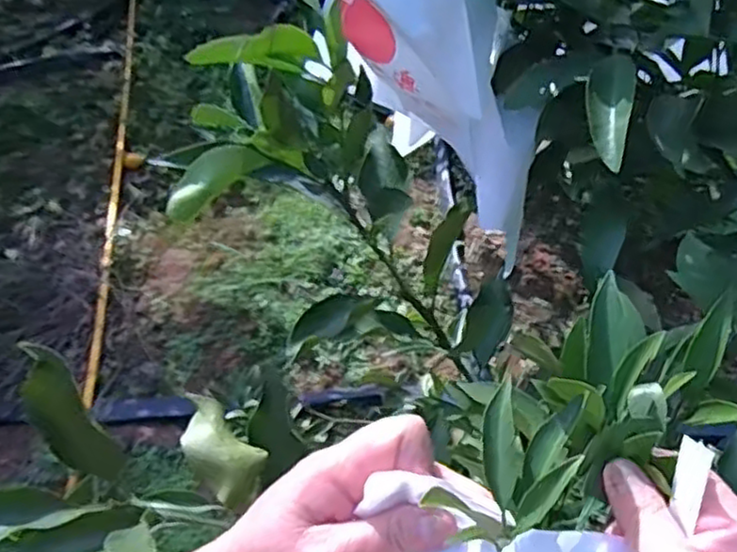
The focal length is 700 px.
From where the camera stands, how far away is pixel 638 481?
10.83 inches

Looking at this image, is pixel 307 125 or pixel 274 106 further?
pixel 307 125

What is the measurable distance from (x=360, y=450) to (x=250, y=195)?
6.166ft

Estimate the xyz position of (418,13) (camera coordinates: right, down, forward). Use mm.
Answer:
(29, -136, 378)

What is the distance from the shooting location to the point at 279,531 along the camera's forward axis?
295mm

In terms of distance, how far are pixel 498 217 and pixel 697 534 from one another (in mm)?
256

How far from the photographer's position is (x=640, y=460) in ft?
0.907

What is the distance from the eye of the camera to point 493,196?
0.452m

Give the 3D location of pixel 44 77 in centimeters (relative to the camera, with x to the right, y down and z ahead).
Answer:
(-102.1, -64.4, 264.7)

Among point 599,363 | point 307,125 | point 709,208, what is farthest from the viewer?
point 307,125

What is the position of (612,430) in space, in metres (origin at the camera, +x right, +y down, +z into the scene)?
(0.105, 0.067, 0.287)

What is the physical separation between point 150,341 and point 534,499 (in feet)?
5.469

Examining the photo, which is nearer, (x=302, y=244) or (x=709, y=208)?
(x=709, y=208)

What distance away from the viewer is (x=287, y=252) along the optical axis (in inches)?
79.94

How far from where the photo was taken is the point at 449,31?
0.378m

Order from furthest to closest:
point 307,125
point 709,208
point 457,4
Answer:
point 307,125 > point 709,208 > point 457,4

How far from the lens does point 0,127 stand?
2.452 metres

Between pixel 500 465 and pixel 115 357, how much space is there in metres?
1.662

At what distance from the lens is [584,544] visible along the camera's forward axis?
26.8cm

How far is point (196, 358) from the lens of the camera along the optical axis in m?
1.767

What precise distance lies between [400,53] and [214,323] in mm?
1468

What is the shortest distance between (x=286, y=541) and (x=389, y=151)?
330 mm
